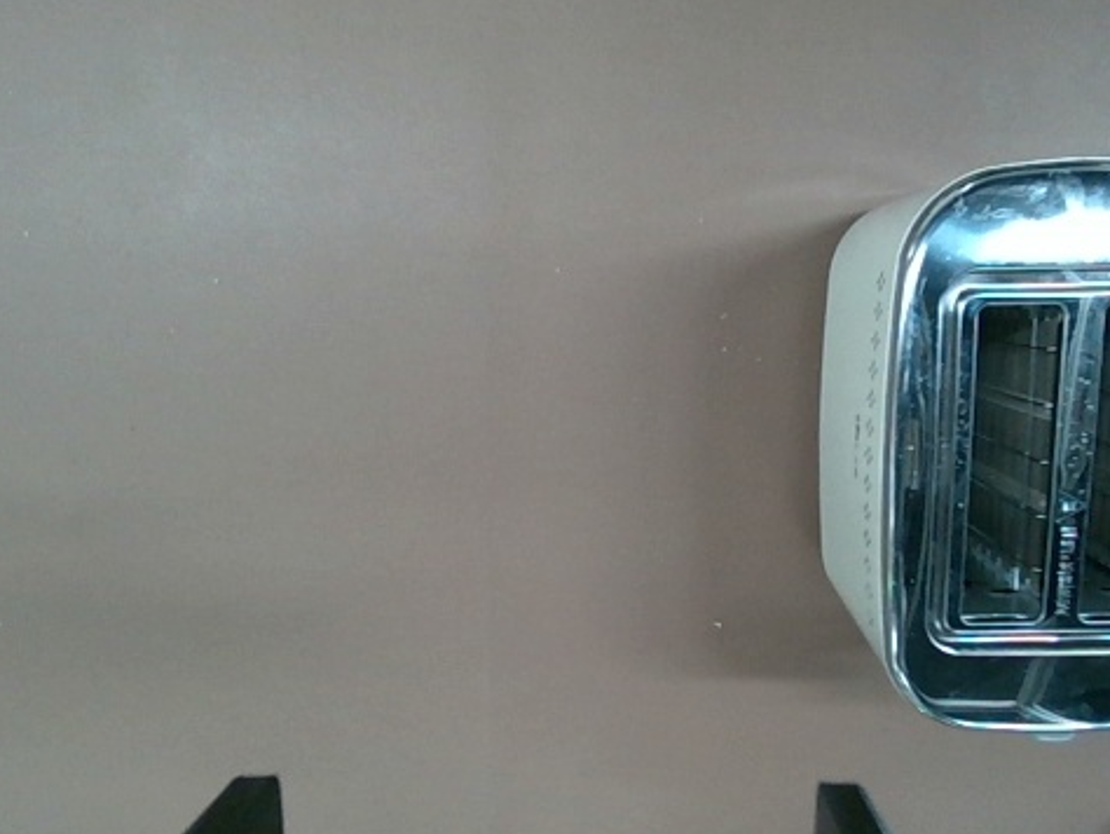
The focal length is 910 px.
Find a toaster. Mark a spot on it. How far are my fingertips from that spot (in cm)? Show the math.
Where the fingertips would meet: at (557, 802), depth ≈ 16.4 cm
Toaster: at (1045, 326), depth ≈ 38.6 cm
Forward = object depth - fingertip depth = 38.6 - 16.4 = 22.2 cm
Right of the fingertips ≈ 19.4 cm
Down from the fingertips ≈ -12.2 cm
Straight-line distance = √(forward² + right² + down²) = √(22.2² + 19.4² + (-12.2)²) = 31.9 cm
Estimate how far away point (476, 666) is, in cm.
60.3
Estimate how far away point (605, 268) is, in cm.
55.3
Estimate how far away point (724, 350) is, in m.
0.561
